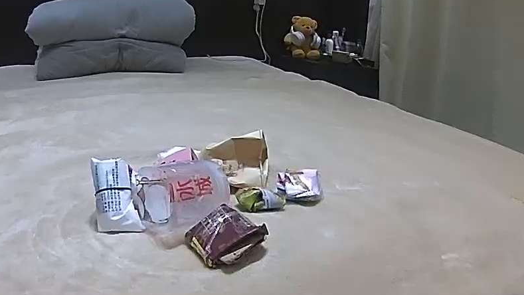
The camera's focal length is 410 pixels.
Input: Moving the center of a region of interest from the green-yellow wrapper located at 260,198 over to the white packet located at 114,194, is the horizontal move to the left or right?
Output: left
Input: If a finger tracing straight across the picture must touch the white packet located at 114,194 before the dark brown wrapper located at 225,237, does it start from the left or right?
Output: left
